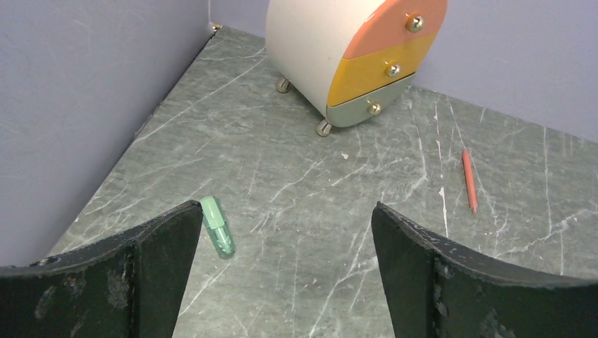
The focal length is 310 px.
The lateral move that lines the hand up with the small green tube at pixel (214, 222) is 10 centimeters left.
